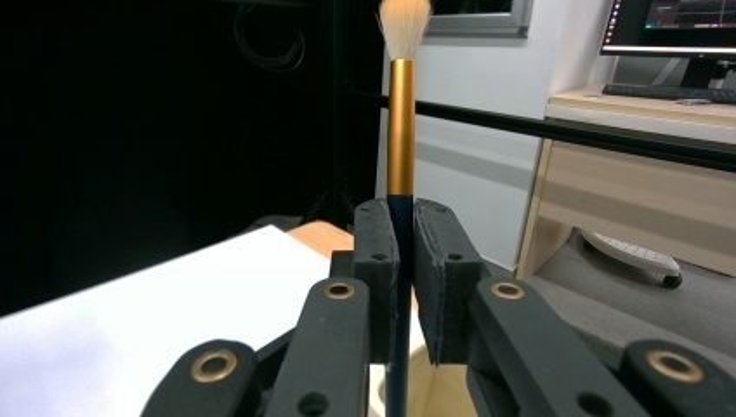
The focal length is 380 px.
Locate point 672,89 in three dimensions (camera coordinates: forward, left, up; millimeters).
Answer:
(1250, -1021, 396)

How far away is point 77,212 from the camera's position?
1114 mm

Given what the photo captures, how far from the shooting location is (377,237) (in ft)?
0.285

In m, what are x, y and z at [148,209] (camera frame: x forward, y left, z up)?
(1.255, 0.732, -0.005)

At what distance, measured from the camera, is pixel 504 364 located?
0.059 metres

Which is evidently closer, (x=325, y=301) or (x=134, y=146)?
(x=325, y=301)

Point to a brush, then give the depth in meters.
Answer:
[401,148], 0.106 meters

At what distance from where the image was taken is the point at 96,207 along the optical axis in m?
1.145

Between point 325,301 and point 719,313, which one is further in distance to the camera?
point 719,313

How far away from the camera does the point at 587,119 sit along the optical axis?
1119 mm

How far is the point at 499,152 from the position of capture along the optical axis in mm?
1380

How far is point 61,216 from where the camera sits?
1.089 m

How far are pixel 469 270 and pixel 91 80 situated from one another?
1295 millimetres

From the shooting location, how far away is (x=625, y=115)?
1.063 m

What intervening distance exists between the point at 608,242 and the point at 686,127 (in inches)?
29.98

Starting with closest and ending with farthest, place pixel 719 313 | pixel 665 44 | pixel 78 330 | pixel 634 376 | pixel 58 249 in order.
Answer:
pixel 634 376, pixel 78 330, pixel 58 249, pixel 665 44, pixel 719 313

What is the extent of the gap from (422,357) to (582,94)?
1.299 metres

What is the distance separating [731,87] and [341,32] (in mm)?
1457
